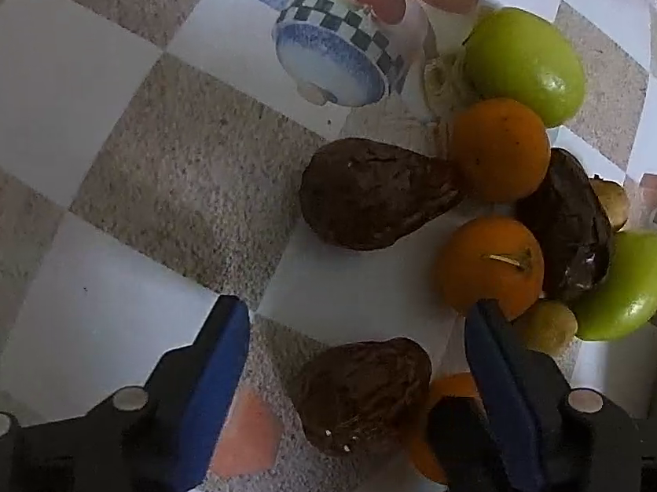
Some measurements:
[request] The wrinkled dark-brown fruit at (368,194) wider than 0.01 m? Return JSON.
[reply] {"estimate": true}
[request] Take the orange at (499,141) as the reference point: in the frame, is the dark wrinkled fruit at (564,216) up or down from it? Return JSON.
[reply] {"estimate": "down"}
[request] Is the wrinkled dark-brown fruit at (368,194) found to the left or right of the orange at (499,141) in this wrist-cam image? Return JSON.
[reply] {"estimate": "left"}
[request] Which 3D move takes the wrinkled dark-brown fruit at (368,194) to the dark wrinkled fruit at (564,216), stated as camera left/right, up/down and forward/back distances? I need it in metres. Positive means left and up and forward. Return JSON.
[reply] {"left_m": -0.07, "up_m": -0.01, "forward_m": 0.02}
